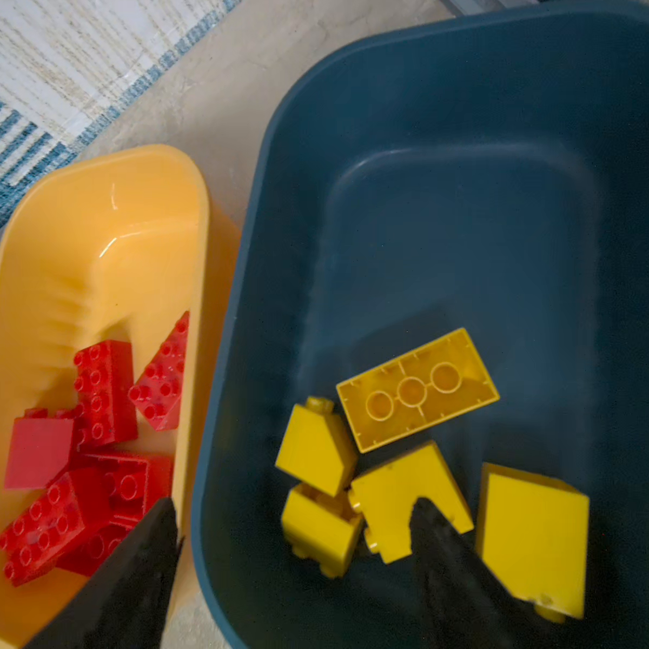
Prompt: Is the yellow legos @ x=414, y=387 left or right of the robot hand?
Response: Right

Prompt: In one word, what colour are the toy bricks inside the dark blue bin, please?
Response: Yellow

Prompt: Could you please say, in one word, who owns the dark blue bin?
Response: Unknown

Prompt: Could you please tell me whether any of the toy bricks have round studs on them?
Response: Yes, several of the bricks have round studs.

